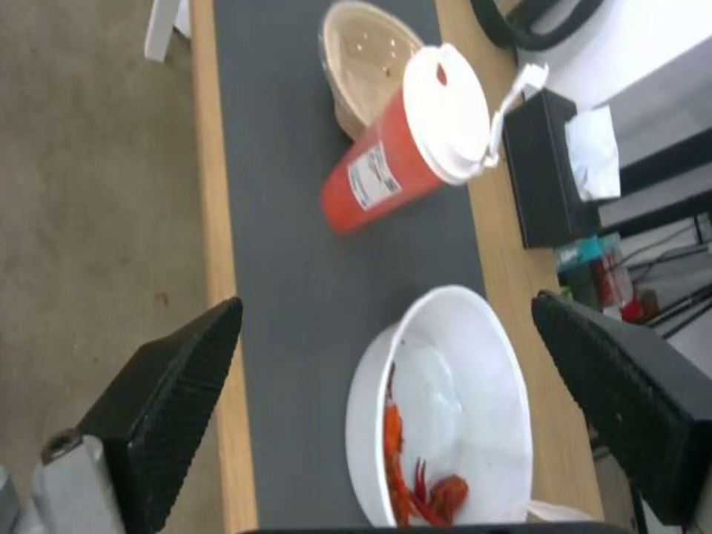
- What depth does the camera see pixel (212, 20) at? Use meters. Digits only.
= 0.390
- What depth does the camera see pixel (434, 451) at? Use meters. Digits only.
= 0.466
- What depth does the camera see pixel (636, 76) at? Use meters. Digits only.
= 0.632
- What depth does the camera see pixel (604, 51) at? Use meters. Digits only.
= 0.675
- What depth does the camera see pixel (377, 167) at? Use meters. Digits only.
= 0.330
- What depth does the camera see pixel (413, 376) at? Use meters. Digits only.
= 0.466
